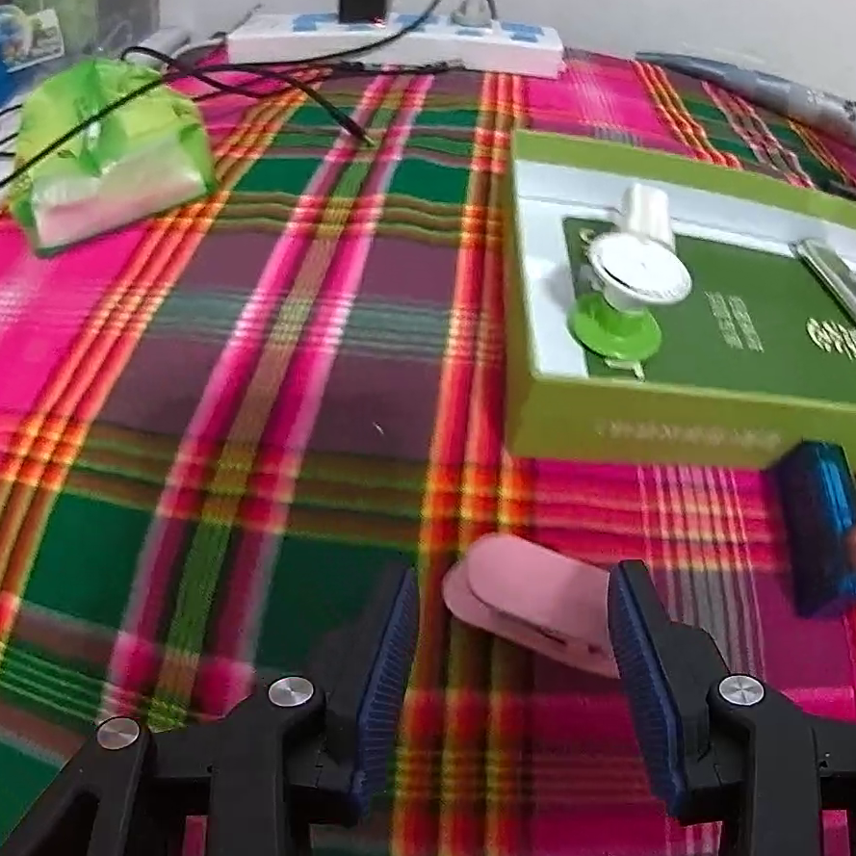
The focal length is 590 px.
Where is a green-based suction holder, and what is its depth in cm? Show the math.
Location: (635, 267)
Opposite edges: (588, 250), (681, 300)
Apparent size = sqrt((681 - 588)**2 + (300 - 250)**2) = 106 px
True size ~ 3.3 cm
Depth = focal length * true size / apparent size = 590 * 3.3 / 106 = 18.4 cm
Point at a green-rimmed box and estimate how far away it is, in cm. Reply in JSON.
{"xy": [753, 372], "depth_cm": 20.9}
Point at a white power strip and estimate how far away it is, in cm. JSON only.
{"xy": [529, 50], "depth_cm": 36.8}
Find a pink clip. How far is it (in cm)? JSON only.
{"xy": [512, 588], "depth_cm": 12.3}
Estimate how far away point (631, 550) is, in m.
0.158
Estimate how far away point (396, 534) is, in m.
0.152
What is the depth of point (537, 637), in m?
0.130
